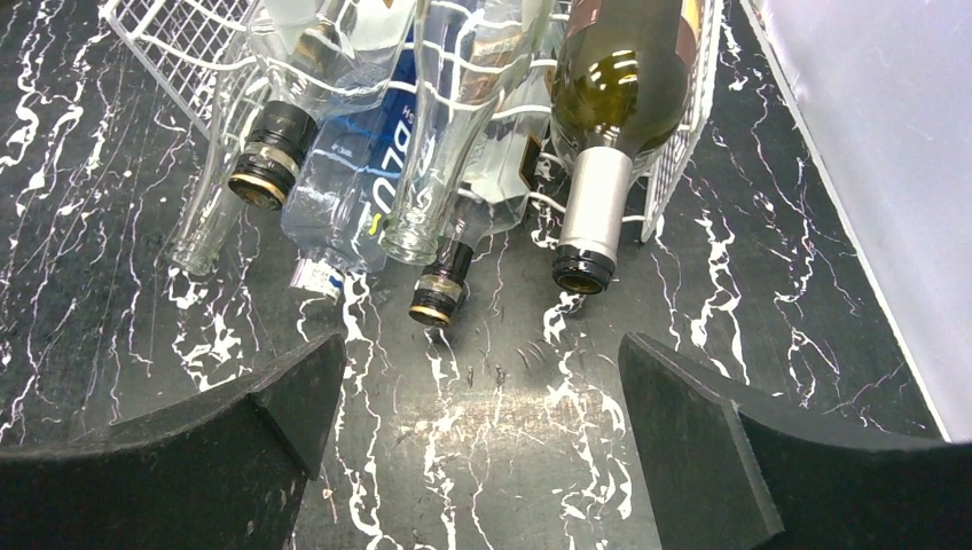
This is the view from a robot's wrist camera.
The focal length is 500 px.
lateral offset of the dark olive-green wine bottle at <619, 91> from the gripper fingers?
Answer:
right by 7.1 cm
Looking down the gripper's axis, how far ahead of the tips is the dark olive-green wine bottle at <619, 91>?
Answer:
15.1 cm
